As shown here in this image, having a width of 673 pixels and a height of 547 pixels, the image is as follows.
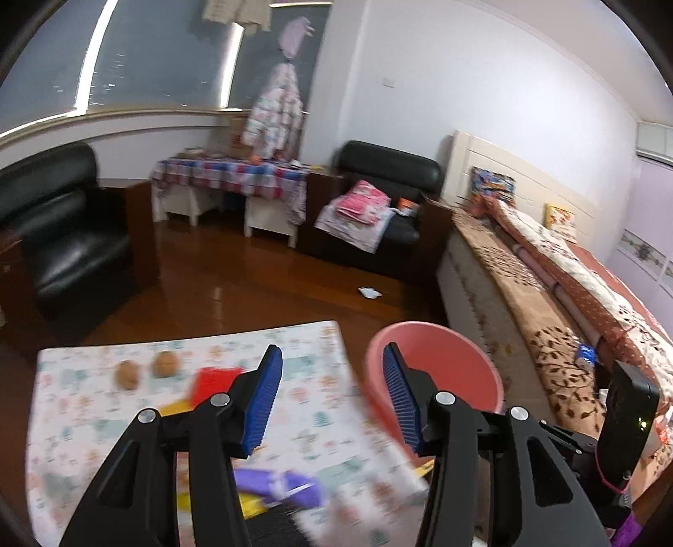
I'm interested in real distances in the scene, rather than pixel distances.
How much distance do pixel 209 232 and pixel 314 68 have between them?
165.3 cm

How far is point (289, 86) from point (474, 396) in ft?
6.748

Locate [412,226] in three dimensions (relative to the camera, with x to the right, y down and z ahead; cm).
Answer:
(48.1, -36.4, 151.6)

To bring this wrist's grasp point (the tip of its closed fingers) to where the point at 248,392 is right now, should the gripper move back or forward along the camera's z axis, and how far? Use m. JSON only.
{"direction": "back", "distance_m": 0.048}

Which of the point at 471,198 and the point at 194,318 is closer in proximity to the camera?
the point at 194,318

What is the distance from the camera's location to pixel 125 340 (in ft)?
2.637

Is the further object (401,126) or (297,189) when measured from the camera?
(401,126)

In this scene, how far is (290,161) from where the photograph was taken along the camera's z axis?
1843 millimetres

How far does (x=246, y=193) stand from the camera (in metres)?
1.577

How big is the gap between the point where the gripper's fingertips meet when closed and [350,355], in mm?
948

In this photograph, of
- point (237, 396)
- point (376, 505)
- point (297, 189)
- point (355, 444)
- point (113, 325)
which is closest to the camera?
point (237, 396)

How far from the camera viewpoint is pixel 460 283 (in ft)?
3.727

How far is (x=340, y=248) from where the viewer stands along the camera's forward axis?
1.603 meters

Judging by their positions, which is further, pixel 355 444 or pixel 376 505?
pixel 355 444

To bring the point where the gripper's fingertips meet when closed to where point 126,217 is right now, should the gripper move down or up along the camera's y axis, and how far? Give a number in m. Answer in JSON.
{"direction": "up", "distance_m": 0.328}

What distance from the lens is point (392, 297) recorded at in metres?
1.445

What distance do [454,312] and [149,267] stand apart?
1.508m

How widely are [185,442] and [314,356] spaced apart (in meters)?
0.314

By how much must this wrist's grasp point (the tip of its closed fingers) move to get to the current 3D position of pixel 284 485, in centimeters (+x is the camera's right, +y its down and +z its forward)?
(-4.7, 15.4, 5.8)

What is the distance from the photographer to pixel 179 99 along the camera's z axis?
1.443m

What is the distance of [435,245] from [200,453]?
5.151 ft

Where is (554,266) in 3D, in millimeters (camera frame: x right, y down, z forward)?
(853, -75, 737)

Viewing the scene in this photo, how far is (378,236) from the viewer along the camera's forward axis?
1.463 metres

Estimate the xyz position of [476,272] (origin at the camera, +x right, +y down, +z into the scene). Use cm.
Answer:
(60.4, -5.7, 98.5)

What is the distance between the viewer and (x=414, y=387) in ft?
0.282

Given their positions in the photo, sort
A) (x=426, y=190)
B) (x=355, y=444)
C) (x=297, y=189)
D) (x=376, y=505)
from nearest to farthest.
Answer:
(x=376, y=505)
(x=355, y=444)
(x=297, y=189)
(x=426, y=190)

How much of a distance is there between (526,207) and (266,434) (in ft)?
7.660
